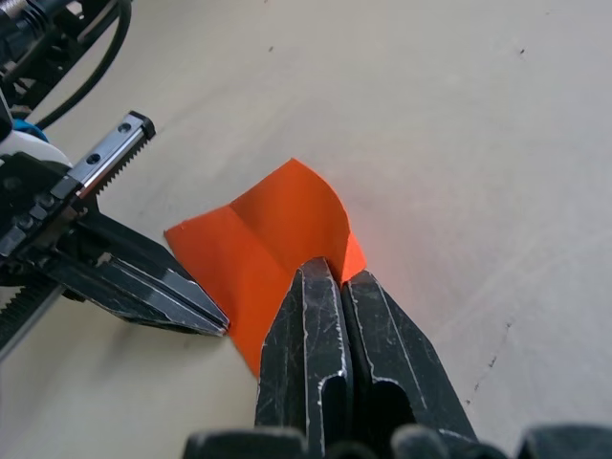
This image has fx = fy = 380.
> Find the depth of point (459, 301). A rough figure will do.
4in
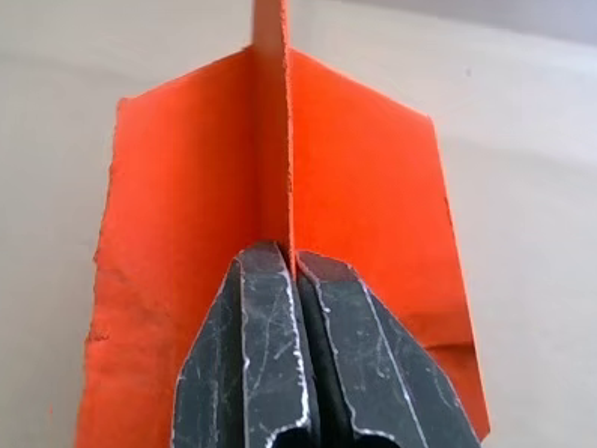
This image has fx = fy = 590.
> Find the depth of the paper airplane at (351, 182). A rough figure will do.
5in
